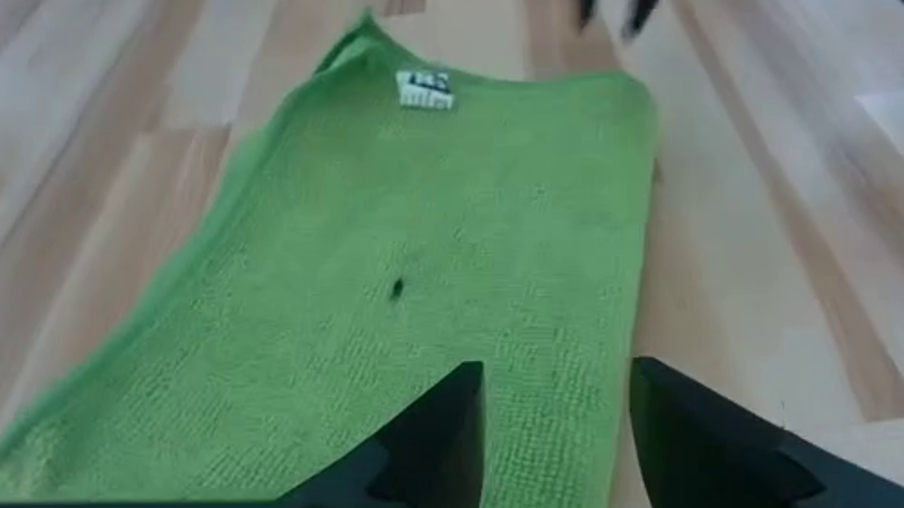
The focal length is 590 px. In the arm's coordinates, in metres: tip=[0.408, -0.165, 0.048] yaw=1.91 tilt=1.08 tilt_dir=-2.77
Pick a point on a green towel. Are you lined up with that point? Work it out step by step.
Green towel: at (476, 202)
Spot straight below the gripper: (553, 490)
Offset right in the picture ≈ -0.022 m
Offset up in the picture ≈ 0.106 m
Picture right, in the arm's axes = (cos(yaw), sin(yaw)) = (cos(1.91), sin(1.91)) = (-0.333, 0.943)
Picture up, in the arm's axes = (-sin(yaw), cos(yaw)) = (-0.943, -0.333)
Move = offset right × picture right + offset up × picture up = -0.022 × (-0.333, 0.943) + 0.106 × (-0.943, -0.333) = (-0.093, -0.056) m
Target = tip + move = (0.408, -0.165) + (-0.093, -0.056) = (0.315, -0.221) m
Length of the move = √((-0.093)² + (-0.056)²) = 0.109 m
Lined up (within 0.02 m)? 0.109 ≥ 0.02, so no
